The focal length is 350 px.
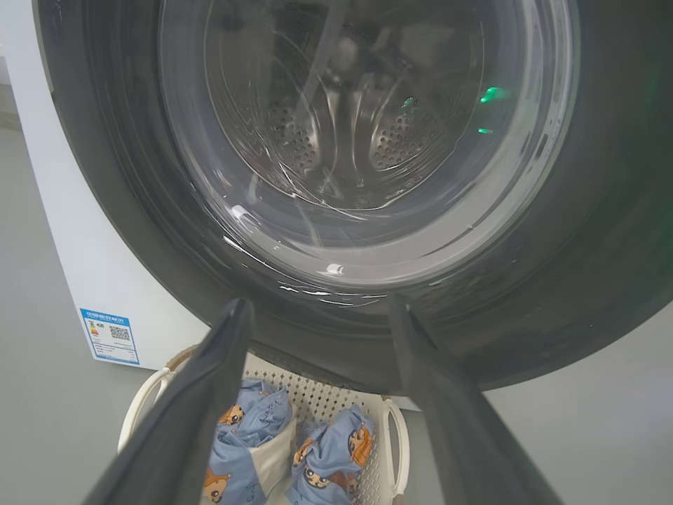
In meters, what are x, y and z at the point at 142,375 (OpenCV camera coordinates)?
(-0.297, 0.189, 0.528)

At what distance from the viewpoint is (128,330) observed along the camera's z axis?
46.8 centimetres

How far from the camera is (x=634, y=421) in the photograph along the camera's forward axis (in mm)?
668

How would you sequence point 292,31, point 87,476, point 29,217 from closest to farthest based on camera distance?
point 292,31 → point 87,476 → point 29,217

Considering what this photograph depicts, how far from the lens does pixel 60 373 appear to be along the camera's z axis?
49.8cm

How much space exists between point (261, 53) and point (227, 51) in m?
0.030

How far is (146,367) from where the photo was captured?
0.512m

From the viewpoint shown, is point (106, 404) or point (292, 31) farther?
point (106, 404)

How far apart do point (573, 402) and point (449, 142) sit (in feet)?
2.049

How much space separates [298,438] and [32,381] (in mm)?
389

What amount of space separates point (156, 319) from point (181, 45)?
330mm

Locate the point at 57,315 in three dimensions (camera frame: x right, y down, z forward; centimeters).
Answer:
(-46.9, 10.6, 56.9)

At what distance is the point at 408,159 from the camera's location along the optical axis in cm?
36.3

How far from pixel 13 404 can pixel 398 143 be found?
59.9cm

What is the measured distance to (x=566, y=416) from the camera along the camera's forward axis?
647 mm

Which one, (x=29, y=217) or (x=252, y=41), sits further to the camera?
(x=29, y=217)

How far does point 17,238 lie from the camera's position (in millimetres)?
686

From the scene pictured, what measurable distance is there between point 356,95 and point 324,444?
1.222 ft

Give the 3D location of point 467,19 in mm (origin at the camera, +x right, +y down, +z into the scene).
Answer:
(108, -191, 279)

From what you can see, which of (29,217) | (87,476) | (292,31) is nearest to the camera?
(292,31)

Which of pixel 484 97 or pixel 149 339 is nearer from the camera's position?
pixel 484 97

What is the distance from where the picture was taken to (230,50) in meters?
0.301

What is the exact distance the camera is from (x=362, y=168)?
373mm
